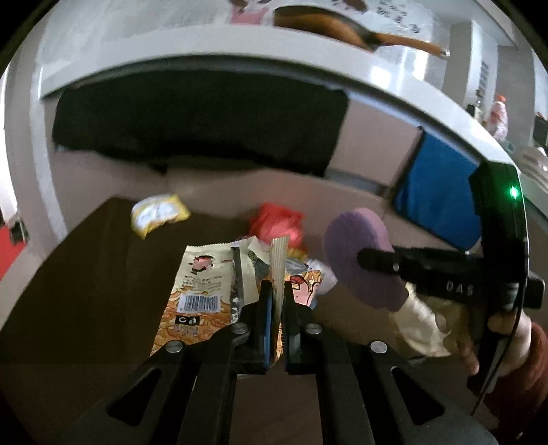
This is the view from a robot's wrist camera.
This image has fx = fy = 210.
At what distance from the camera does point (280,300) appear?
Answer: Approximately 0.105 metres.
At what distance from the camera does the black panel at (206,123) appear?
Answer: Approximately 0.284 metres.
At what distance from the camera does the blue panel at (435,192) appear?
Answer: Approximately 0.332 metres.
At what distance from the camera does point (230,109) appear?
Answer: Approximately 0.273 metres.
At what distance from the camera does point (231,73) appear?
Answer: Approximately 0.248 metres.
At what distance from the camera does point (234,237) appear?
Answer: Approximately 0.364 metres.
